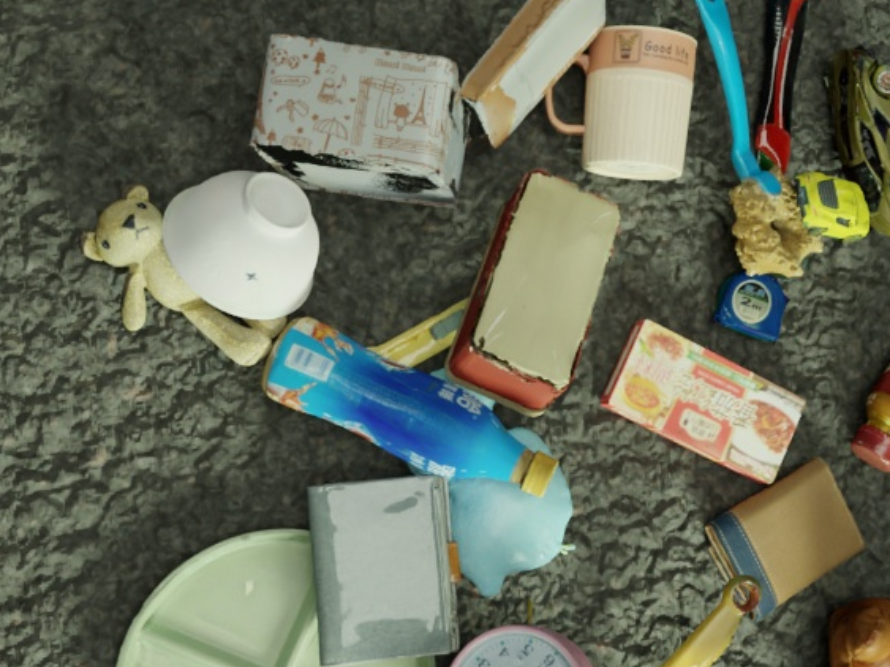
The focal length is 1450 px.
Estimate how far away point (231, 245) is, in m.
0.994
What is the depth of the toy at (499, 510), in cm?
109.3
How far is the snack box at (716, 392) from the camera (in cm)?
115.2
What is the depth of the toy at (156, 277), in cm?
103.9
